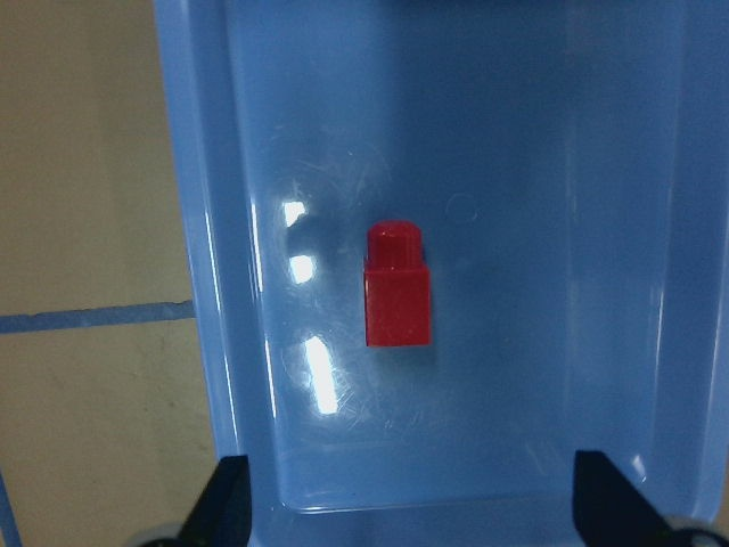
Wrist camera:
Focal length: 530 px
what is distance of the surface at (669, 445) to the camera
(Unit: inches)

11.6 in

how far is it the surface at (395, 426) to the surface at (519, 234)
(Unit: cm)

12.5 cm

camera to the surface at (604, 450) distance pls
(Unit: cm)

30.3 cm

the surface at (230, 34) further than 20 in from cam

No

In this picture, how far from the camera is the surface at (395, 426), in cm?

29.6 cm

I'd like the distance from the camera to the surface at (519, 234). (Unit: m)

0.273 m

